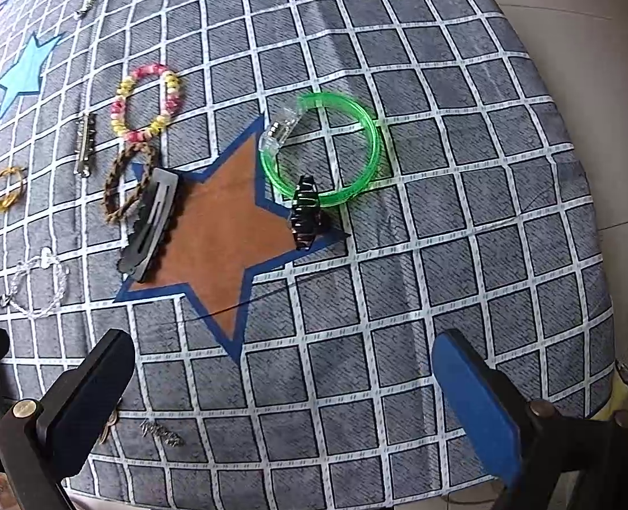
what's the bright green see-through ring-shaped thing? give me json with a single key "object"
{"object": "bracelet"}
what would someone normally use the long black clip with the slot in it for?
it's normally used to hold hair in place.
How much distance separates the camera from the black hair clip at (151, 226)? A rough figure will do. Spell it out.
Two hundred twenty-seven millimetres.
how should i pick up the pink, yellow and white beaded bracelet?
gently, by one side of the loop
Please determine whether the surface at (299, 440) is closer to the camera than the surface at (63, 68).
Yes.
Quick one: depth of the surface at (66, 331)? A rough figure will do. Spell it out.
Two hundred twenty-nine millimetres.
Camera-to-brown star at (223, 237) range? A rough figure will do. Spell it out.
Two hundred twenty-five millimetres.
